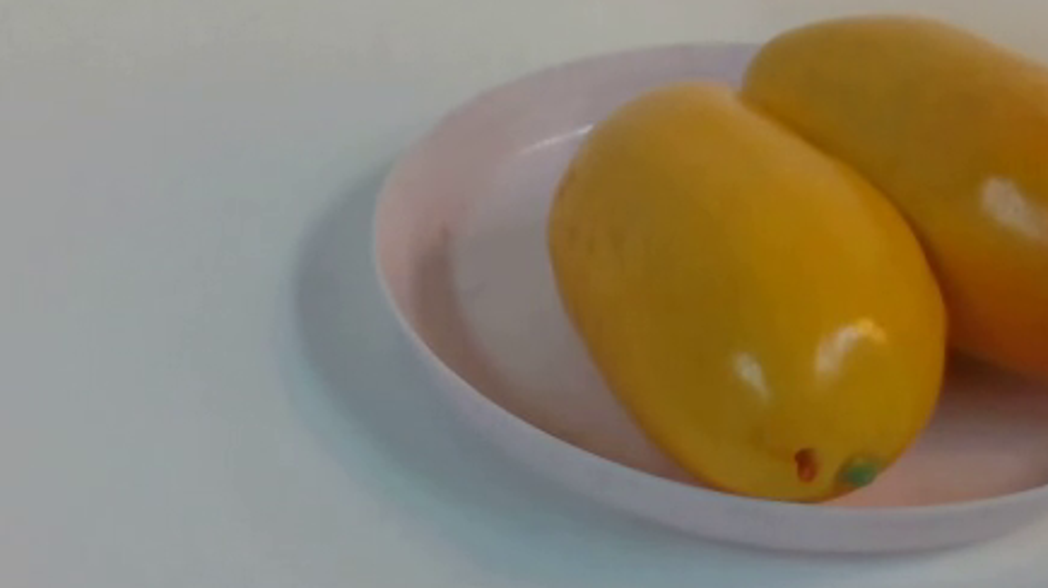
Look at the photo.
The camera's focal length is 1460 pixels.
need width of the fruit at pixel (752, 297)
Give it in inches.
2.4 in
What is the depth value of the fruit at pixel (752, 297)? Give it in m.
0.262 m
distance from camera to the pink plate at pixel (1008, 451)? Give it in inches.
11.5 in
